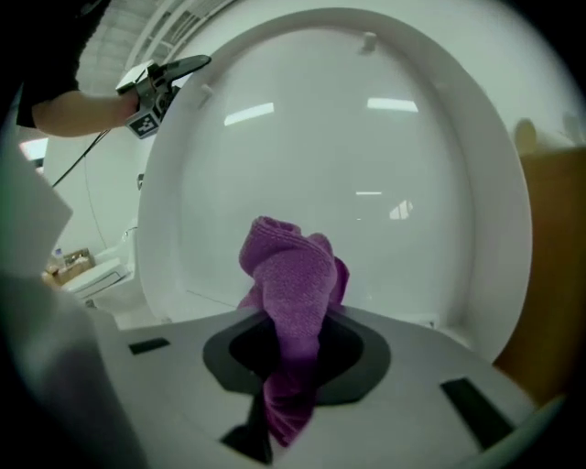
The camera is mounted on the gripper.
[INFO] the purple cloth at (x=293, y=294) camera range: 2.9 inches.
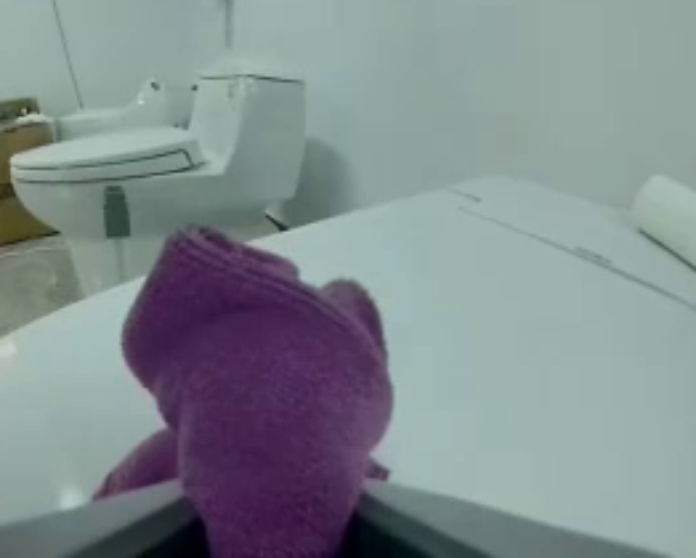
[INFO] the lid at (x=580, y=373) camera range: 7.9 inches.
